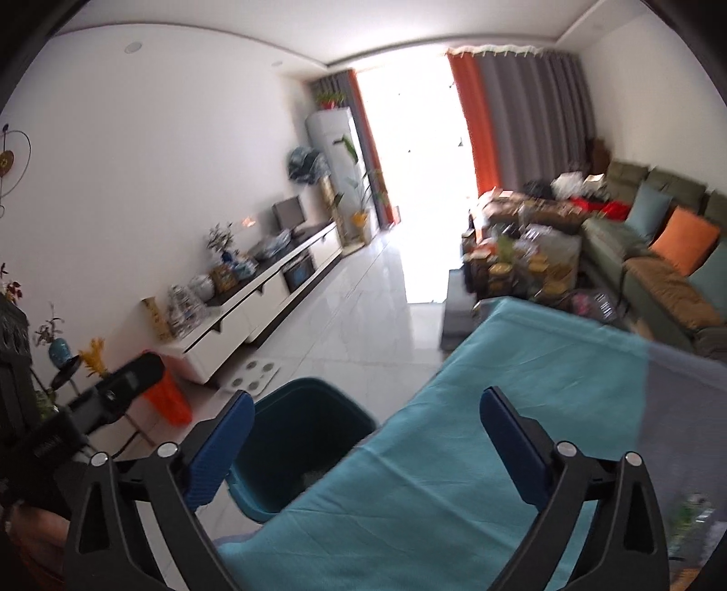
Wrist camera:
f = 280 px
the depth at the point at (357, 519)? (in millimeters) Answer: approx. 171 mm
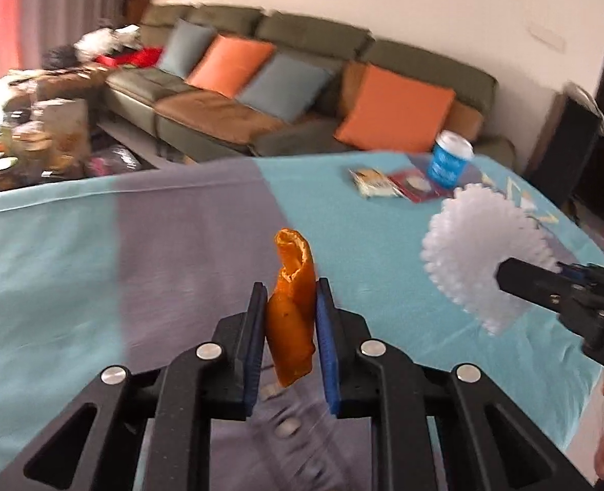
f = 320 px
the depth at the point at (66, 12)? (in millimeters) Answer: approx. 2297 mm
